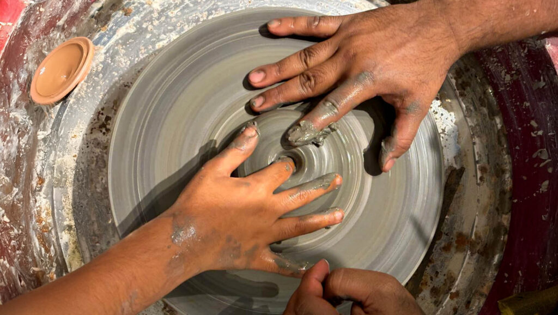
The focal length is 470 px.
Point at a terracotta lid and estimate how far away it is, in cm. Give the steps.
Location: (62, 70)
Opposite edges: (35, 101), (90, 40)
Apparent size = √((90 - 35)² + (101 - 40)²) = 82 px
Physical size ≈ 7.8 cm
Distance = focal length · physical size / apparent size = 470 · 7.8 / 82 = 44.7 cm
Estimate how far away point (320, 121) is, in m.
0.344
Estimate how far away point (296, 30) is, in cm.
38.3
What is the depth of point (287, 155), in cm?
35.3
